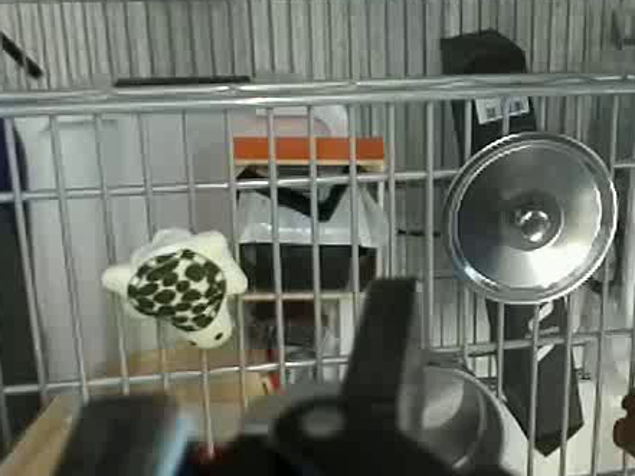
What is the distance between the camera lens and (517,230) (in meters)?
0.561

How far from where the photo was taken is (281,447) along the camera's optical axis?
11.4cm

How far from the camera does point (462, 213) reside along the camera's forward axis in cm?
55.6

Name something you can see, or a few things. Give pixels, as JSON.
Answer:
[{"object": "pot", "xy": [467, 419]}]

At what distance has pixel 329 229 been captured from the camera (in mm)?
953

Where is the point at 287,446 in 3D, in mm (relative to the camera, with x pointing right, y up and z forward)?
(-3, -22, 114)

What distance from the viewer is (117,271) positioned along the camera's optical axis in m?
0.539

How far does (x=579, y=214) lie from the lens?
0.562m

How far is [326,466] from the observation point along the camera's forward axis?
4.39 inches

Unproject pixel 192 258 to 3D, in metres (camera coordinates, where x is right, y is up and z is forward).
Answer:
(-0.058, -0.009, 0.532)

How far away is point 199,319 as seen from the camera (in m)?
0.543
